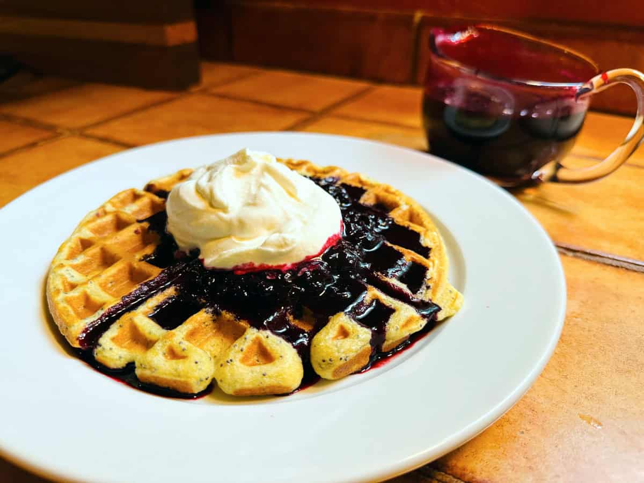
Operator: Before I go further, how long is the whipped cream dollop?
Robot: around 0.078 meters
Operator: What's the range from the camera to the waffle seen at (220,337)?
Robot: around 0.313 meters
